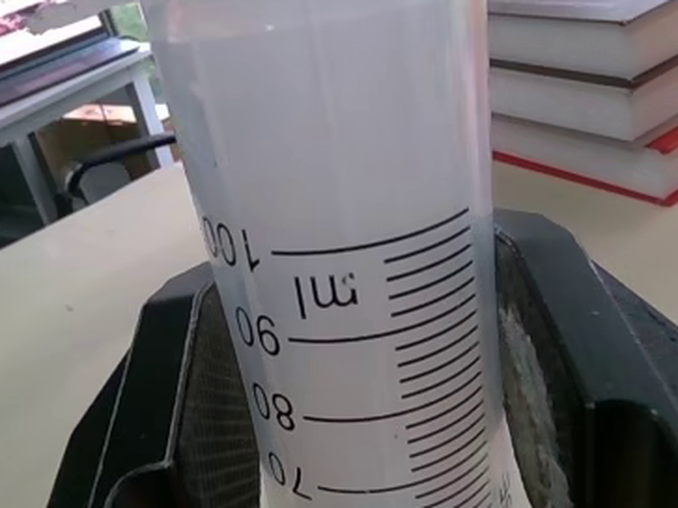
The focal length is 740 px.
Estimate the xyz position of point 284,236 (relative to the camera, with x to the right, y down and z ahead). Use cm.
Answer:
(-0.5, -0.2, 7.2)

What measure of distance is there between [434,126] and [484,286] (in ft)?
0.066

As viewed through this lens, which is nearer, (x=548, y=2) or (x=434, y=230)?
(x=434, y=230)

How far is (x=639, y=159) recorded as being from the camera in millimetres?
430

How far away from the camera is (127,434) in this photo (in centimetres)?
6.3

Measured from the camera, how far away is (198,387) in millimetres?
69

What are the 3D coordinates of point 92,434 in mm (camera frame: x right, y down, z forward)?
(-22, 16, 64)

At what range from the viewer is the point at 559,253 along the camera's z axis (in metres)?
0.077

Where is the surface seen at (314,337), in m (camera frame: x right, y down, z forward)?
(-0.003, 0.008, 0.076)

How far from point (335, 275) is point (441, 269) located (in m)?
0.011

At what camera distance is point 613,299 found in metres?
0.071

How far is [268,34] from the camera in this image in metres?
0.066

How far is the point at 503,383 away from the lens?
0.297 feet

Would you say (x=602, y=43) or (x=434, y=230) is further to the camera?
(x=602, y=43)

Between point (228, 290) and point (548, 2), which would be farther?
point (548, 2)

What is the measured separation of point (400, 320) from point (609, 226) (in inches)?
14.61

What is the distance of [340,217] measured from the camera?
7.1 centimetres

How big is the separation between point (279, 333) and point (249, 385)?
0.036ft

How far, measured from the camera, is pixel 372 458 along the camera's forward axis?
84mm
